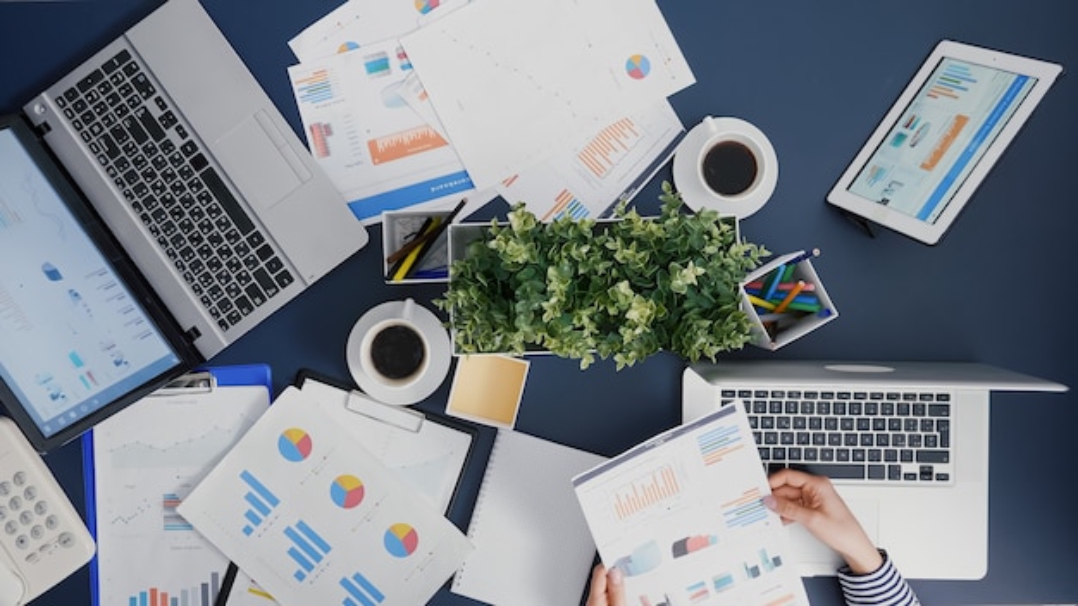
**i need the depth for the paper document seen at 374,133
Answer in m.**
~1.66 meters

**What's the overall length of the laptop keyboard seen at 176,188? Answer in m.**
~0.33 meters

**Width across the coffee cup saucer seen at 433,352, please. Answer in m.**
~0.12 meters

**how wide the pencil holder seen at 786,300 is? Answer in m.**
~0.10 meters

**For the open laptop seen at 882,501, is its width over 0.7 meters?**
no

